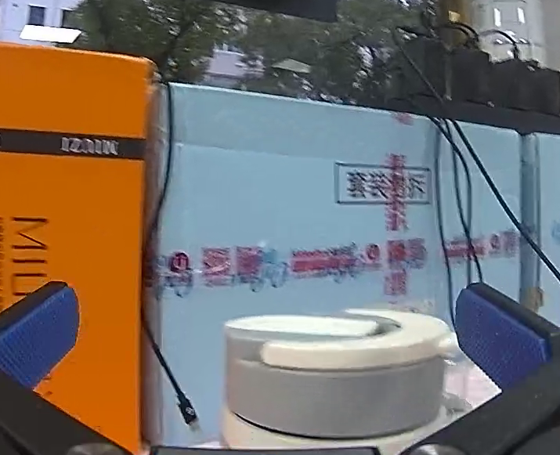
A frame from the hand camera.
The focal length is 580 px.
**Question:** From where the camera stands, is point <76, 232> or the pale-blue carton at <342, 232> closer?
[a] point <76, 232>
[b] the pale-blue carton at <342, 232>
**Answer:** [a] point <76, 232>

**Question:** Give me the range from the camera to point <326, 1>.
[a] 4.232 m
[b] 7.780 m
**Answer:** [a] 4.232 m

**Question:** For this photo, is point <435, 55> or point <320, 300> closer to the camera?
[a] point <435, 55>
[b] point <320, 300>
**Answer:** [b] point <320, 300>

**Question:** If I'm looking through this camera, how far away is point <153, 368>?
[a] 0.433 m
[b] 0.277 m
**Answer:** [a] 0.433 m

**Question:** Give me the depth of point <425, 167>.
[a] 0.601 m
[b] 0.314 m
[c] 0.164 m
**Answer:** [a] 0.601 m

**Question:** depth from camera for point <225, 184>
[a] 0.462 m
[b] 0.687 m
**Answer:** [a] 0.462 m

